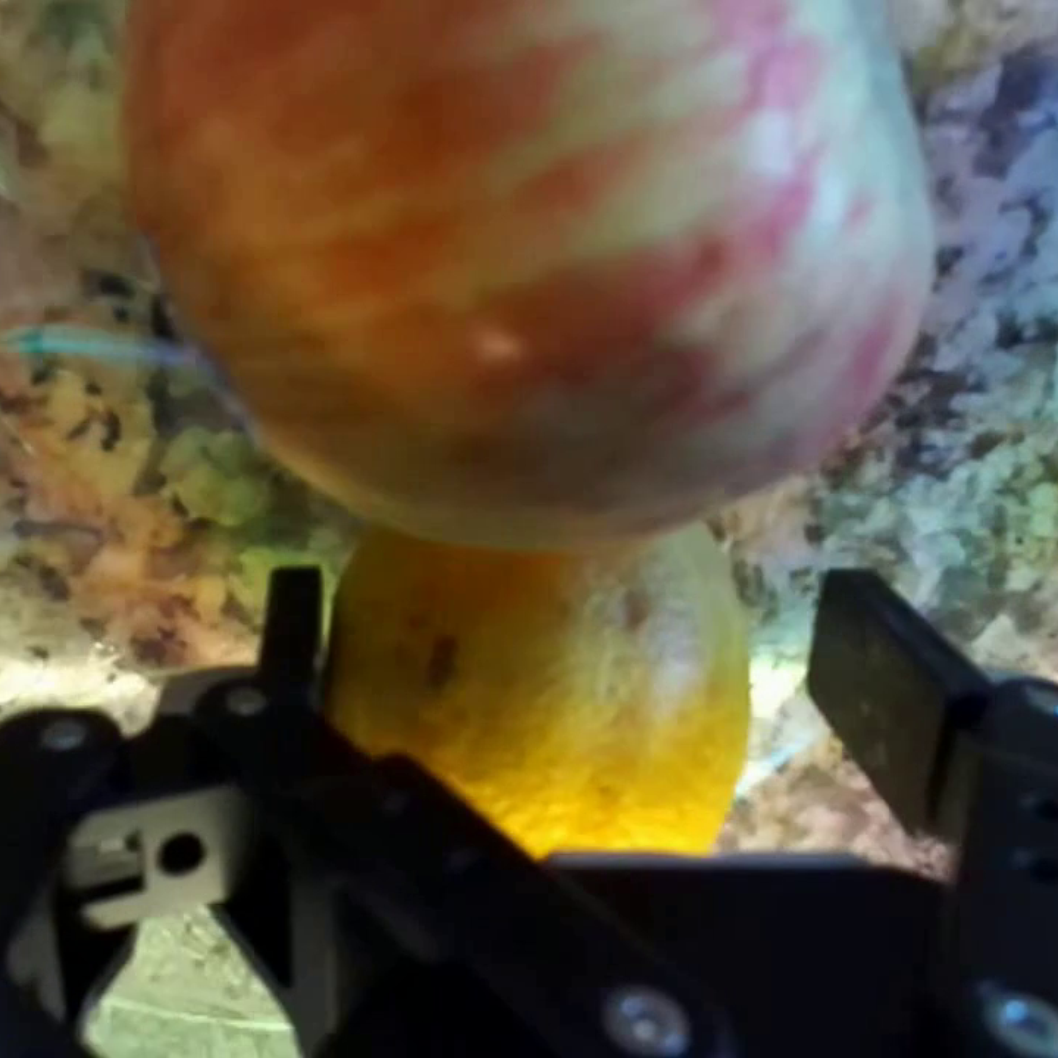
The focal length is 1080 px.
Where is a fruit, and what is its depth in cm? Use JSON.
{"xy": [538, 225], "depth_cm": 7.4}
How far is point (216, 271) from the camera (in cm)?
8.8
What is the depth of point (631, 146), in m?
0.072
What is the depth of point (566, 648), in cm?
12.5
